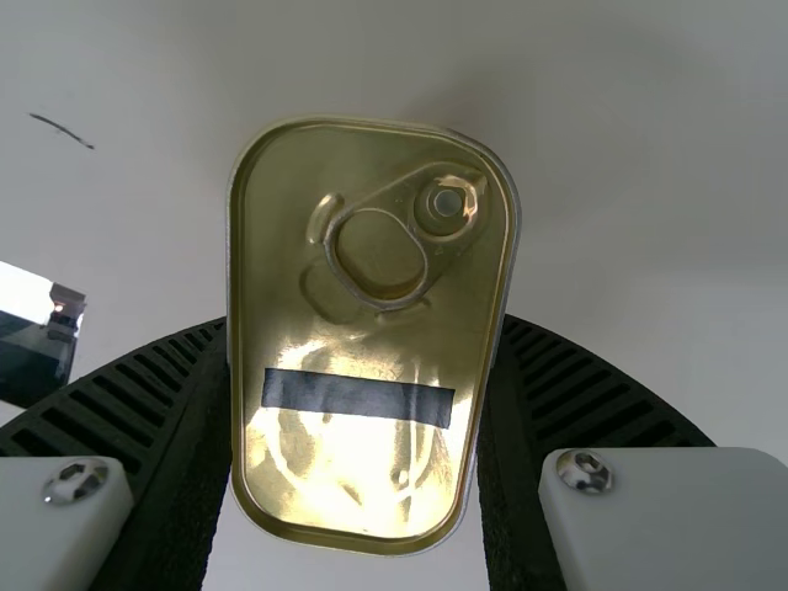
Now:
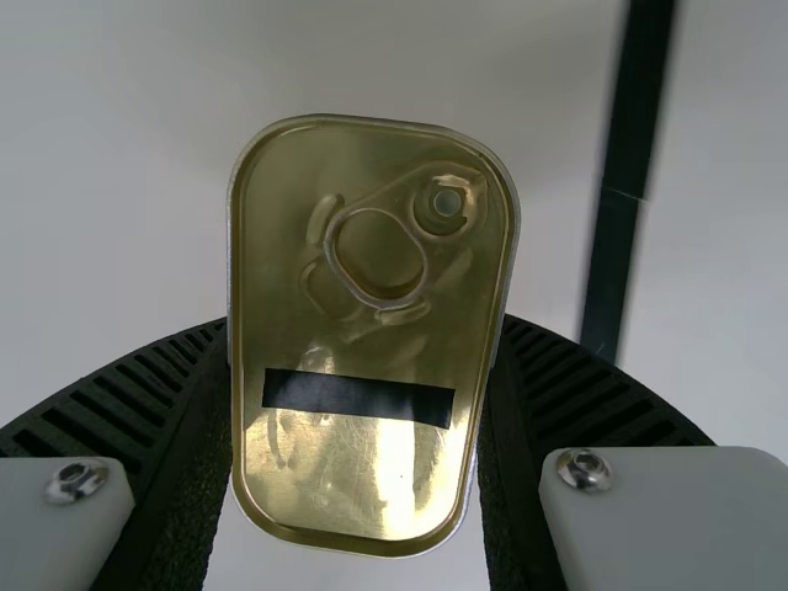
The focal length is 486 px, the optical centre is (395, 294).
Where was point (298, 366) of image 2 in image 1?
moved
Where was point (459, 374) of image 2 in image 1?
moved
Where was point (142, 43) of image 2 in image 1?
[729, 131]
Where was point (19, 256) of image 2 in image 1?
hidden
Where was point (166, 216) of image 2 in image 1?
[653, 329]
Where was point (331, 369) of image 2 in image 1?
moved
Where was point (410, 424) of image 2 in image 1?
moved
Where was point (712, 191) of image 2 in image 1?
out of view
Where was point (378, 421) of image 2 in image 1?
moved
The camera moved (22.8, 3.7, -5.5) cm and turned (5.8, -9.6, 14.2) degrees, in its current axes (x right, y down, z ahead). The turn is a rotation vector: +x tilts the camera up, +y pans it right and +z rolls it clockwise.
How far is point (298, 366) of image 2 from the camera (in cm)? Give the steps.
In image 1: it moved, so can't triangulate
Estimated depth ≈ 9.6 cm
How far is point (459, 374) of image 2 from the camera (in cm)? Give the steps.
In image 1: it moved, so can't triangulate
Estimated depth ≈ 9.5 cm
